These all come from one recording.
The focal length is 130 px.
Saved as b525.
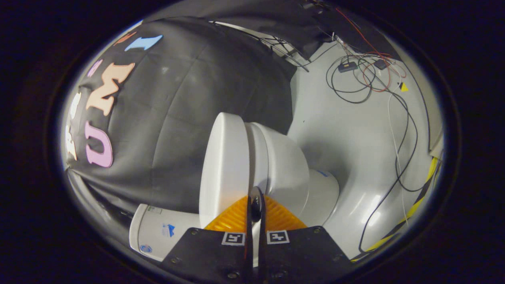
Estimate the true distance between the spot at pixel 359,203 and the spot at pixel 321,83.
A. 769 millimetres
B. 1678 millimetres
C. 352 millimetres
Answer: A
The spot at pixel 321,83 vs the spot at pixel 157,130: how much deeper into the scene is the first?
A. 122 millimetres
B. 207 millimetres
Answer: A
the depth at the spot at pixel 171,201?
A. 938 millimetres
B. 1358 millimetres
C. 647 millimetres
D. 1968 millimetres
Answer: C
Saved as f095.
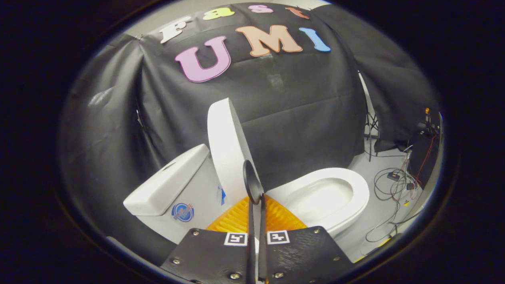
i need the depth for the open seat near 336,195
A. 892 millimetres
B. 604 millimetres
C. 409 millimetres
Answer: C
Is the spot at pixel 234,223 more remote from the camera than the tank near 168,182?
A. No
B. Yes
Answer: A
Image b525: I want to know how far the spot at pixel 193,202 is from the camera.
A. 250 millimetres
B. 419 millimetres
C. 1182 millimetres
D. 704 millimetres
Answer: D
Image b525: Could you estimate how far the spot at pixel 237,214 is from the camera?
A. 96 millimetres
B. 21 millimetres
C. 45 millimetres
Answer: A
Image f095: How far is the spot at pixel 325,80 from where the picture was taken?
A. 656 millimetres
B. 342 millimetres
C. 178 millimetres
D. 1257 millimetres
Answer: A
